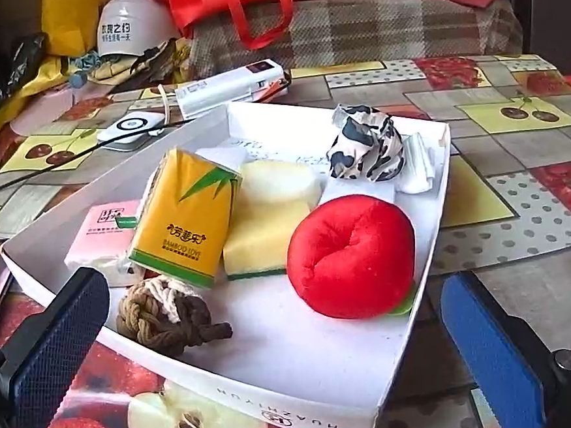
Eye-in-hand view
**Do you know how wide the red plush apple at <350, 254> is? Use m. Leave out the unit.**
0.064

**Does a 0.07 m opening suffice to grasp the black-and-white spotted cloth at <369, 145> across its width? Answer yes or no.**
yes

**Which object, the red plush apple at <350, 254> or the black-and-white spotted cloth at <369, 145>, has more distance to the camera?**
black-and-white spotted cloth

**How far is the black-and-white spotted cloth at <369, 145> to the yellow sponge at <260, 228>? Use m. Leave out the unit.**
0.108

